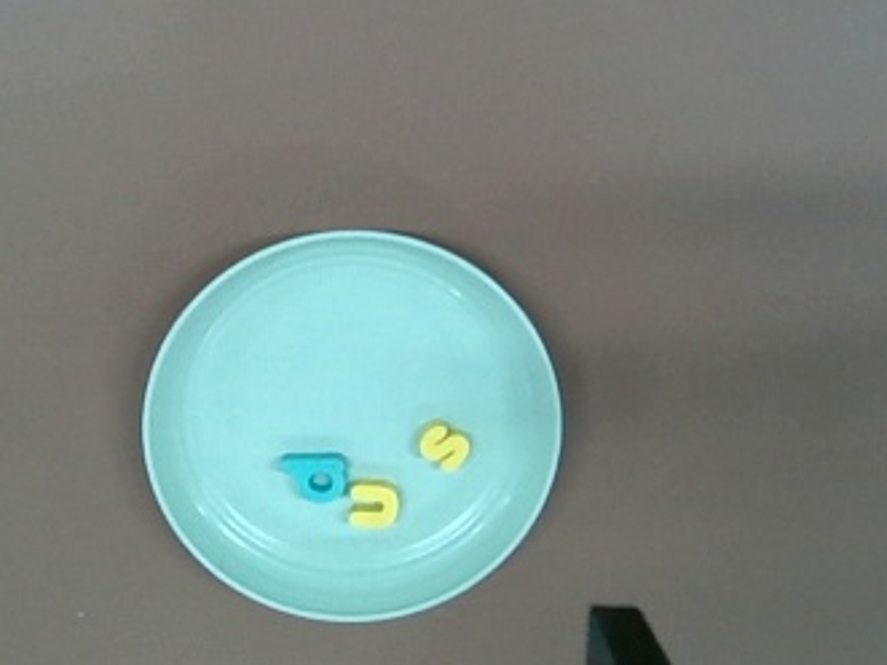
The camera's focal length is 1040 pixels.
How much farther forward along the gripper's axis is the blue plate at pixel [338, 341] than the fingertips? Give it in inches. It's 13.3in.
